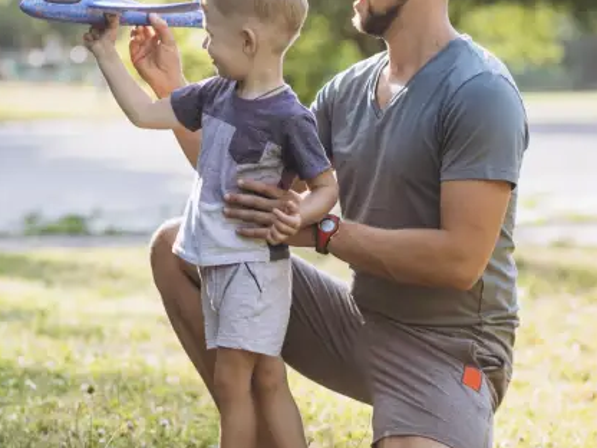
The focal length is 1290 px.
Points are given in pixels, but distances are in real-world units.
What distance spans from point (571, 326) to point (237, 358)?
11.5 ft

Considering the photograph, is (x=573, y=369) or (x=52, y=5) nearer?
(x=52, y=5)

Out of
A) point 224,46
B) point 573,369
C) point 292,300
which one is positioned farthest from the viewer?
point 573,369

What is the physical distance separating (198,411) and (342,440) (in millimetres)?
623

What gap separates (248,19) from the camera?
318cm

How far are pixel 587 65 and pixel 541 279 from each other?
39.7 metres

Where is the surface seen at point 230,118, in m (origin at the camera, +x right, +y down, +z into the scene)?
(-0.17, -0.27, 3.31)

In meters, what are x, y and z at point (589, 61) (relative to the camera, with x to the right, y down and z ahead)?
(10.34, -5.80, 45.81)

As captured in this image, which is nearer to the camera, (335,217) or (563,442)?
(335,217)

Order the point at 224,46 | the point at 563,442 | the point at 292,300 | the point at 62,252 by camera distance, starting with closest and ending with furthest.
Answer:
the point at 224,46, the point at 292,300, the point at 563,442, the point at 62,252

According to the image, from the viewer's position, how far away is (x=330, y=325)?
382cm

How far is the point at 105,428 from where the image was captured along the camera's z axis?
4.49 m

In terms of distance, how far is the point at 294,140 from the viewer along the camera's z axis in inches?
128

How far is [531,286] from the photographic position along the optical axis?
761 centimetres

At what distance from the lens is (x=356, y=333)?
3763mm

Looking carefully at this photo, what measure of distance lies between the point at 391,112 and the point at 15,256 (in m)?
5.78

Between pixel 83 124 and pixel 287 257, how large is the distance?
76.3 feet

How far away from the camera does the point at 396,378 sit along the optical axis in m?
3.60

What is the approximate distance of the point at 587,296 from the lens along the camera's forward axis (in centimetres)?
733

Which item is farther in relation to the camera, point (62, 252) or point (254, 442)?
point (62, 252)

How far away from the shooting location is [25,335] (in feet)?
20.3

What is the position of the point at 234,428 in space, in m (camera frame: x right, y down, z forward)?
(-0.17, 0.54, 3.45)

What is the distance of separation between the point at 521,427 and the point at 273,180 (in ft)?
6.02
